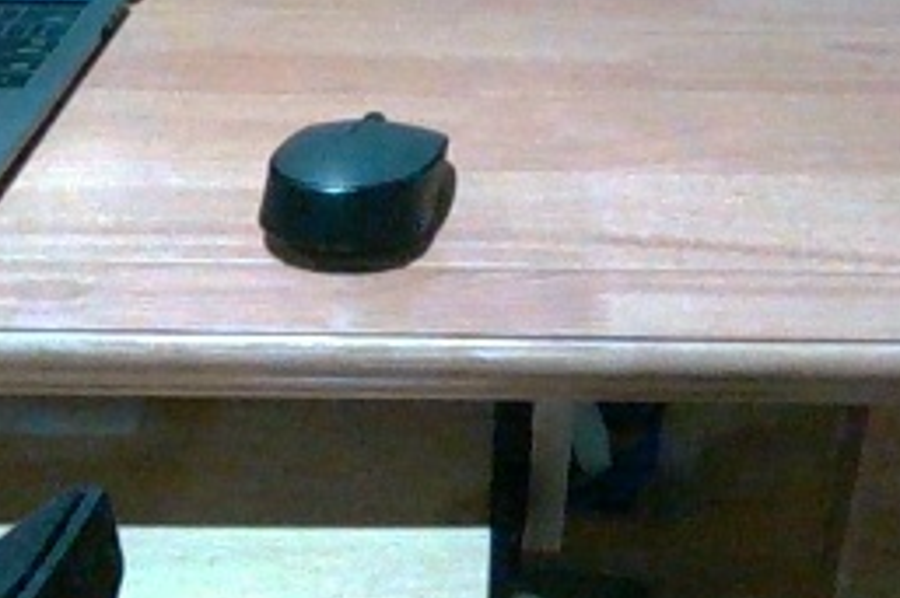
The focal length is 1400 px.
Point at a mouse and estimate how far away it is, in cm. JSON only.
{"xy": [362, 187], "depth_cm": 45.1}
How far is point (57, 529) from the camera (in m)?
0.091
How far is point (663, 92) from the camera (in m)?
0.594
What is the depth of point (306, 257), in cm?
46.6
